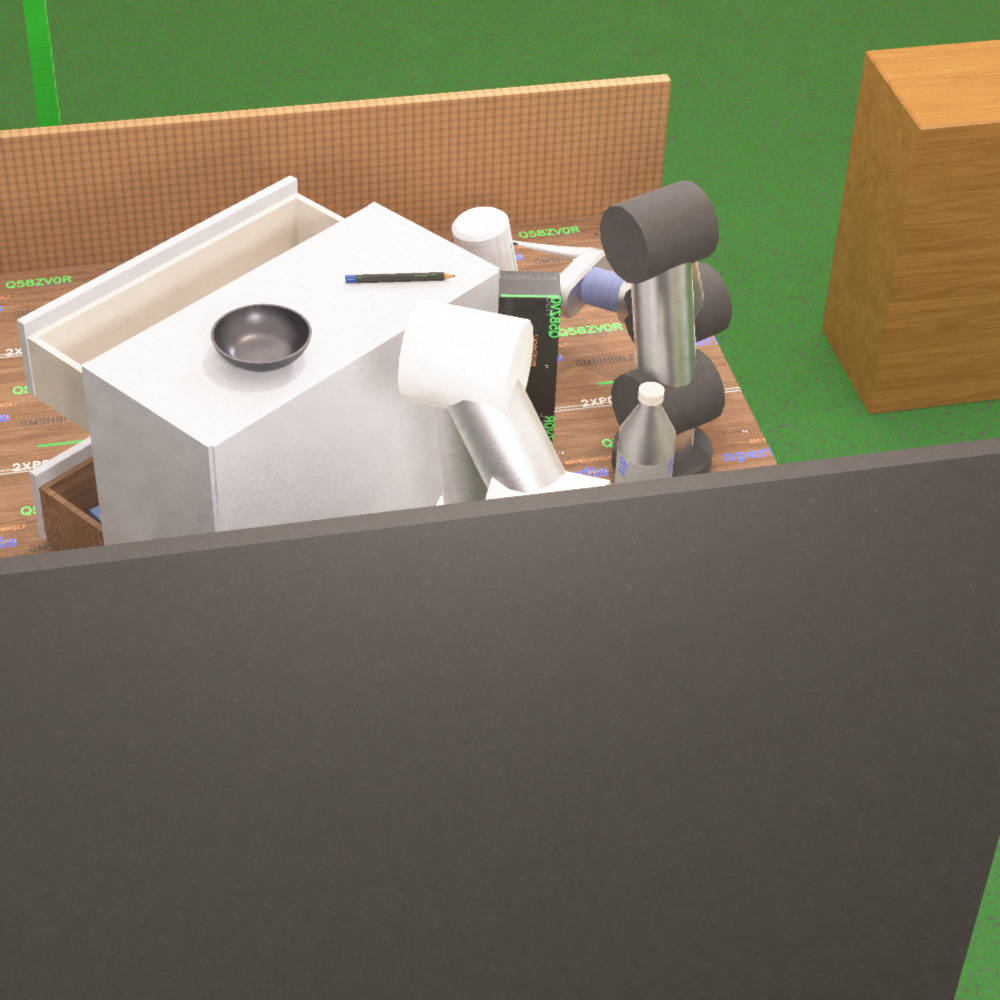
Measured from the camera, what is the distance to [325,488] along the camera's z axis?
2.322 metres

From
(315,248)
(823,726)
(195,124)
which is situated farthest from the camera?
(195,124)

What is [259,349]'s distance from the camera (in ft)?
7.402

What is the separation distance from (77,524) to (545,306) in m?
0.624

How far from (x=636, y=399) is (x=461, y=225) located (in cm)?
42.1

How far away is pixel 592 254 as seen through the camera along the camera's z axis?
9.188 feet

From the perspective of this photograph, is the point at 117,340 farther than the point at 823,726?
Yes

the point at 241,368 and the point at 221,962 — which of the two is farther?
the point at 241,368

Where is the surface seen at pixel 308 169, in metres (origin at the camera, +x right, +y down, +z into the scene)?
(-0.274, -0.472, 2.978)

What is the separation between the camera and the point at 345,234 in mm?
2437

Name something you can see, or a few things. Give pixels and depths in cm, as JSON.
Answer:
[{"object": "bowl", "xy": [261, 336], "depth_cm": 227.3}]

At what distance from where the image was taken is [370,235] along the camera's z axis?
2437 millimetres

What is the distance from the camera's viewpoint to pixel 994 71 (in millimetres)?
3711

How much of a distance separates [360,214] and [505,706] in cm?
81.4

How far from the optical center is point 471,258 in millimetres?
2406

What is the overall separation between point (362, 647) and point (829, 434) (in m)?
2.269

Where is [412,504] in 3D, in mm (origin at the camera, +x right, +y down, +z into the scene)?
(-104, 5, 2476)

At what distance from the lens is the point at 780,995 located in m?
2.263
